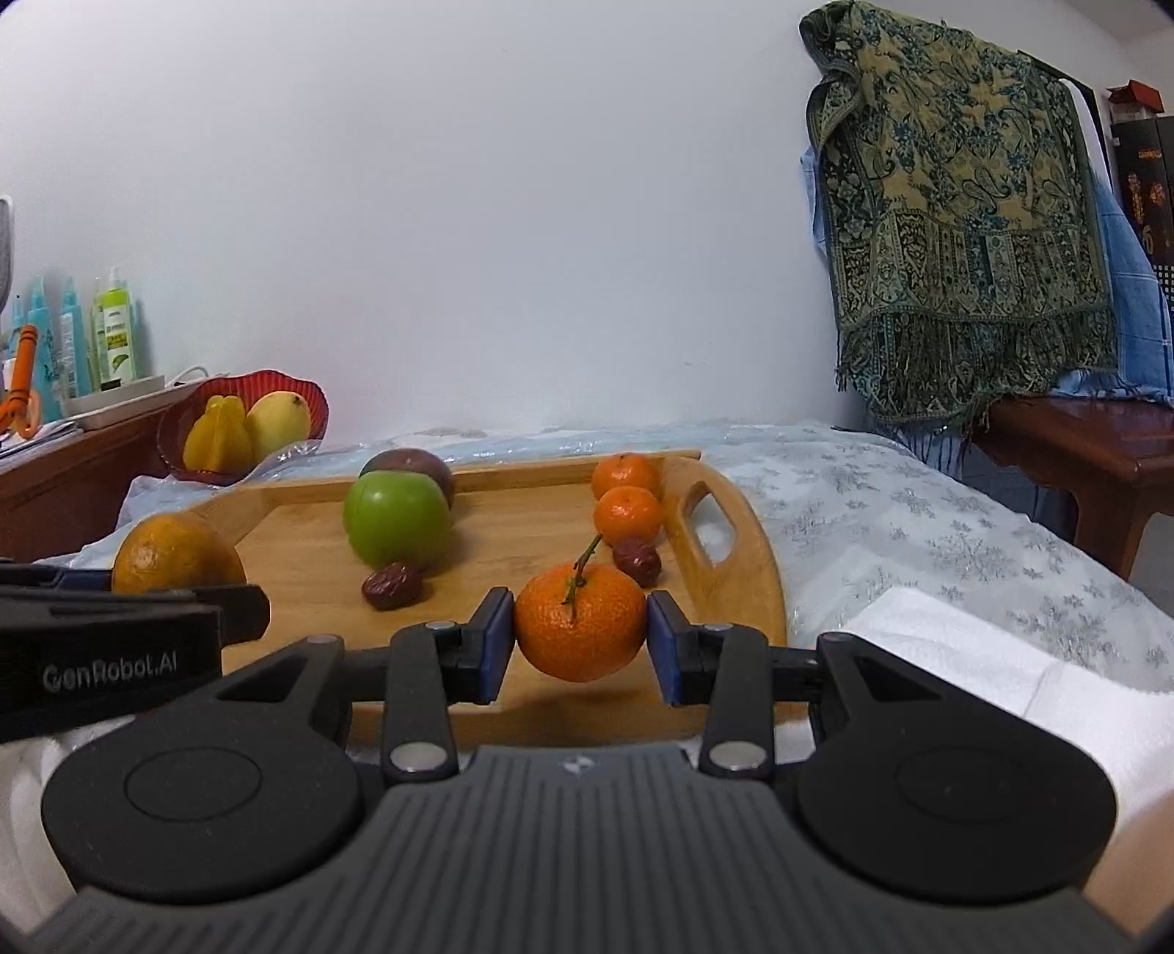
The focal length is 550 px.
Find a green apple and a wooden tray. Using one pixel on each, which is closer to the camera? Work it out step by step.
Green apple: at (393, 511), depth ≈ 26.4 cm
Wooden tray: at (519, 518), depth ≈ 35.0 cm
Depths: 26.4 < 35.0
Answer: green apple
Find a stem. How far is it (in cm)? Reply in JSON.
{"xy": [577, 577], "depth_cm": 13.6}
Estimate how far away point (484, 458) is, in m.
0.516
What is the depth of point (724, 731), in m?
0.064
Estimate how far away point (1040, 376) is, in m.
0.569
